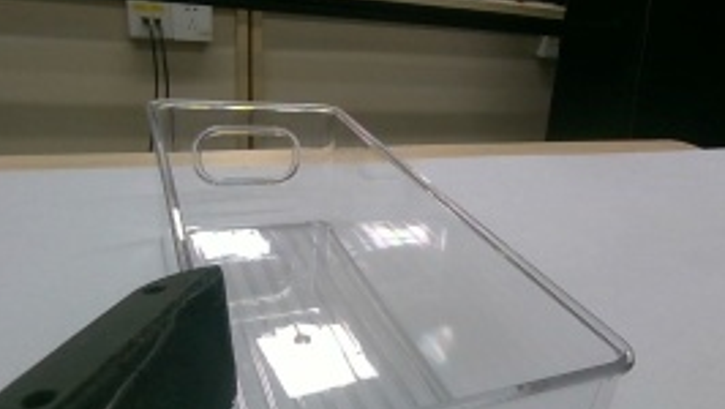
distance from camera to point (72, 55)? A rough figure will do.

54 inches

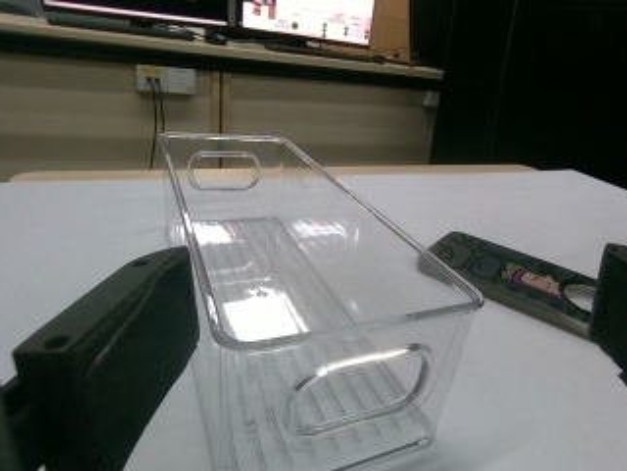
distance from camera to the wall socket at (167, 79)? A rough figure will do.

55 inches

